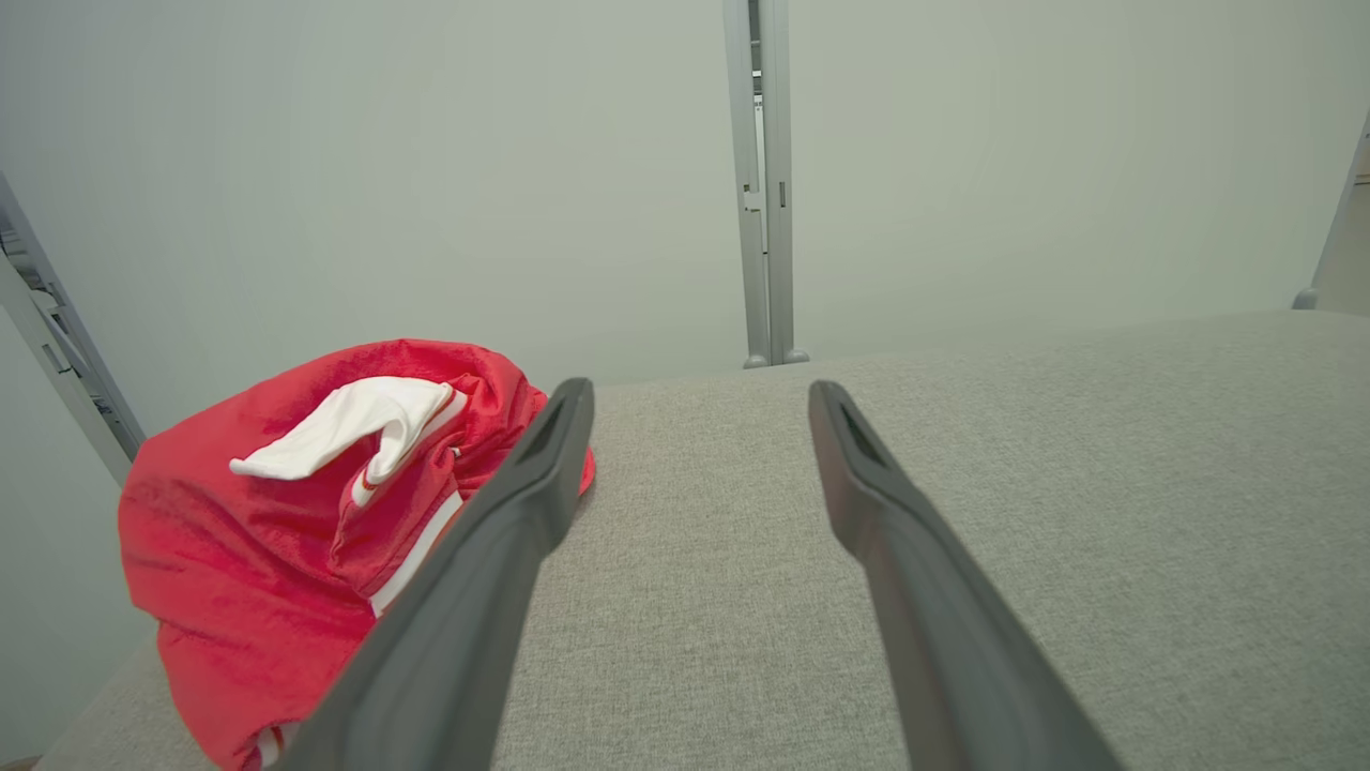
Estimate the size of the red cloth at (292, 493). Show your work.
Physical size: about 23.1 cm
Opposite edges: (164, 661), (409, 340)
Size in pixels = sqrt((409 - 164)^2 + (661 - 340)^2) = 404 px
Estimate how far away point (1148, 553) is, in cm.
25.2
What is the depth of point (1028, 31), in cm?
67.2
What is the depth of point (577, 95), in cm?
66.8
